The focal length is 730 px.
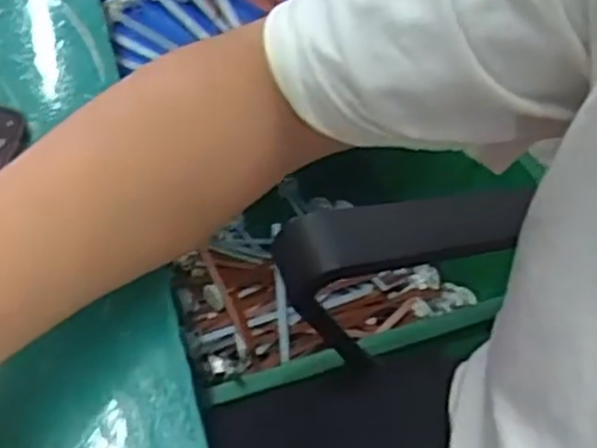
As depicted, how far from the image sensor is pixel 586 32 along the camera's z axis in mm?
285

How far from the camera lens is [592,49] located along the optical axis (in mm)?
288

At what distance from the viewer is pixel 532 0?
282 millimetres

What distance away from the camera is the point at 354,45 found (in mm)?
315

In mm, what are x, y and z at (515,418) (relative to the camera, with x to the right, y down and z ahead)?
(104, 95, 405)

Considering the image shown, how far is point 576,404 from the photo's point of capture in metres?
0.370

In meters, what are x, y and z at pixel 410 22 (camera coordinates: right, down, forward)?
(0.043, -0.082, 0.298)

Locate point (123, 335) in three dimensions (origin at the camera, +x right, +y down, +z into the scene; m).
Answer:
(-0.076, 0.047, 0.312)

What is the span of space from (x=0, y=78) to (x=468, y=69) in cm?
25.5

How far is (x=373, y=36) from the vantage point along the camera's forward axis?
1.008 feet

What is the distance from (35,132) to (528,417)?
11.33 inches

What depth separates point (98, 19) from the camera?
436 mm

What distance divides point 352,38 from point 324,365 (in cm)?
46.1

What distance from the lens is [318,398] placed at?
0.698 metres

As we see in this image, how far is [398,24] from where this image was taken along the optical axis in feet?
0.986
